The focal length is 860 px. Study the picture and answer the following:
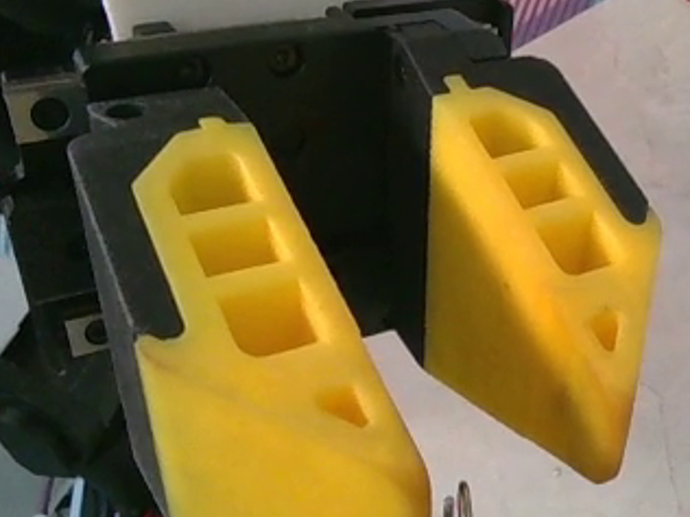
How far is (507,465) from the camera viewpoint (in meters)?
0.413

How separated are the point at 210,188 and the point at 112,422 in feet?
1.208

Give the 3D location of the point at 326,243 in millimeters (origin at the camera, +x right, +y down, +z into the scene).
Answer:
(-3, -3, 172)

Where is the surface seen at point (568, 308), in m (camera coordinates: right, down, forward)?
(0.031, 0.007, 0.116)

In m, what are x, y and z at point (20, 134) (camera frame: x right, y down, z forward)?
(-0.054, -0.021, 0.151)

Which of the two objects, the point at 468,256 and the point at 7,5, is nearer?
the point at 468,256

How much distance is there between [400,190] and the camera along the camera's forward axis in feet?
0.531

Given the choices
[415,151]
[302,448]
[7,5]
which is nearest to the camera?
[302,448]

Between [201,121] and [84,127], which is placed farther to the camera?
[84,127]

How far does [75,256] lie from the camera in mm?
159

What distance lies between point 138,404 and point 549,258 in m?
0.059

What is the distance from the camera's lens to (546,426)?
126 mm

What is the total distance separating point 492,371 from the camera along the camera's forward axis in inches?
5.55

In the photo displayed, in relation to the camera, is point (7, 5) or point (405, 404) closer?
point (7, 5)

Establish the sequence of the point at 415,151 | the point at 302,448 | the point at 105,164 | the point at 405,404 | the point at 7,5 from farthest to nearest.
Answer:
the point at 405,404, the point at 7,5, the point at 415,151, the point at 105,164, the point at 302,448

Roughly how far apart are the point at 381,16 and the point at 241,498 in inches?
3.69

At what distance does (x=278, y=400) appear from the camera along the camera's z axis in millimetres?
102

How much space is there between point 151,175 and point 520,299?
0.055 metres

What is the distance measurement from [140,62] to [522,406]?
8.2cm

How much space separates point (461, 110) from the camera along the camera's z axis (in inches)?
5.45

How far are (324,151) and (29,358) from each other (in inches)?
12.63

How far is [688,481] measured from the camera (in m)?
0.357

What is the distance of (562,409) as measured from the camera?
0.120 m
